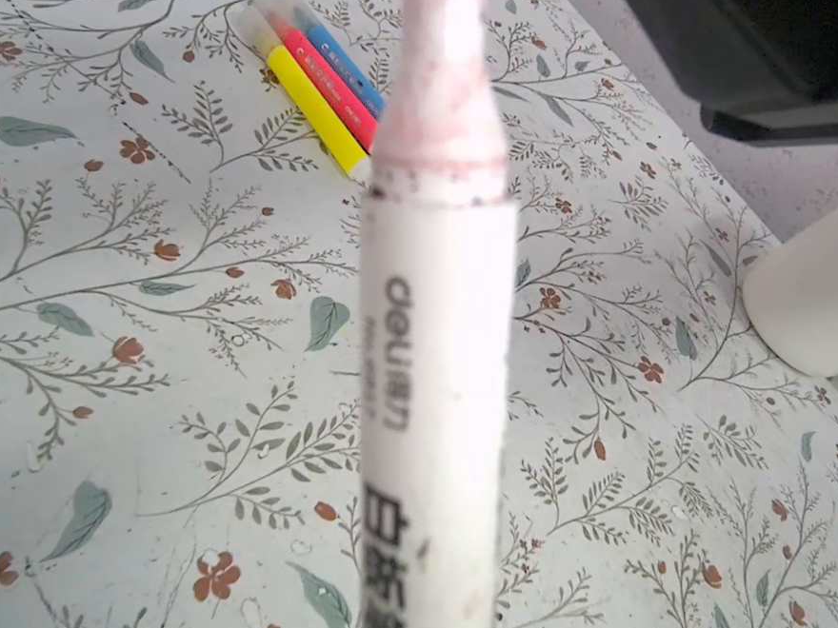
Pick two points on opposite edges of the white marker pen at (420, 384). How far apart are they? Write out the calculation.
Physical size ≈ 1.4 cm
Edges: (363, 382), (506, 388)
Size in pixels = √((506 - 363)² + (388 - 382)²) = 143 px
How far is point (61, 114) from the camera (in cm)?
31.6
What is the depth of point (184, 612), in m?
0.223
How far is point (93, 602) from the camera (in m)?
0.213
